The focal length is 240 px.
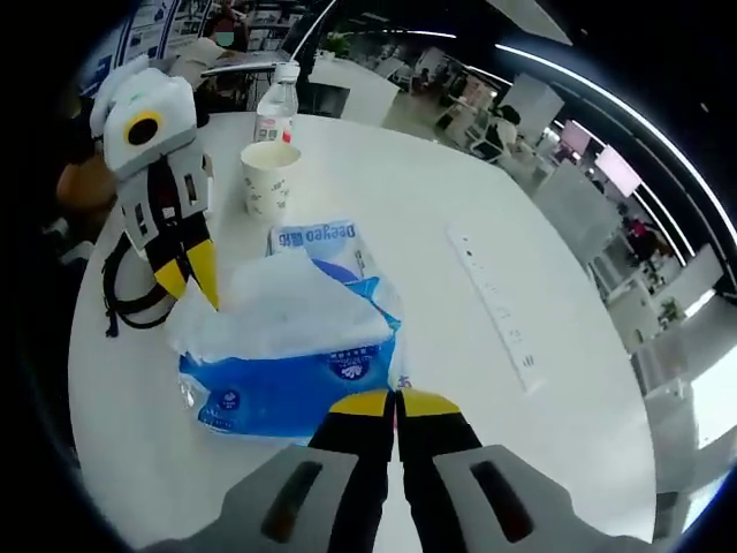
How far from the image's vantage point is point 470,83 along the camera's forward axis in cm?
342.6

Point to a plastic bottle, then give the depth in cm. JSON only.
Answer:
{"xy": [276, 106], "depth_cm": 21.6}

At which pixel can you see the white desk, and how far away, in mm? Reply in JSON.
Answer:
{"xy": [346, 150], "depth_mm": 457}

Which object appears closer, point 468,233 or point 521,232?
point 468,233

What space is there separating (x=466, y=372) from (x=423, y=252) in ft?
0.579

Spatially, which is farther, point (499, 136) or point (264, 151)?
point (499, 136)

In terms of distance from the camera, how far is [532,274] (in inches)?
17.91

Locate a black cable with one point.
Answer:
[127, 302]

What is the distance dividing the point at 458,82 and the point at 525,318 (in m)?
5.241

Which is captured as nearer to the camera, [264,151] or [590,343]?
[264,151]

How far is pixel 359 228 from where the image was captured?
32.8 cm

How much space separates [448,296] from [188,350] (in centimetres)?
29.1

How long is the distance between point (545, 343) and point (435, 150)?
62.4 cm

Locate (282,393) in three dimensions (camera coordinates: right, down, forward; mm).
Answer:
(-60, 62, 114)

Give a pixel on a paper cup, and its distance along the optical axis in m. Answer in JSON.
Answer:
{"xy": [268, 176], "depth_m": 0.215}

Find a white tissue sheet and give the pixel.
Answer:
(282, 305)

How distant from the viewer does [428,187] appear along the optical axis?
486 millimetres

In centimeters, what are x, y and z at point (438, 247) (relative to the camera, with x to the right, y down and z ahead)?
(7.1, -5.1, 37.2)

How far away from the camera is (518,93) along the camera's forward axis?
3042 mm

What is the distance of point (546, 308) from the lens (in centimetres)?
40.5

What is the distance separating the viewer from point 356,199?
36.4 cm

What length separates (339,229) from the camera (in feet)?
0.920
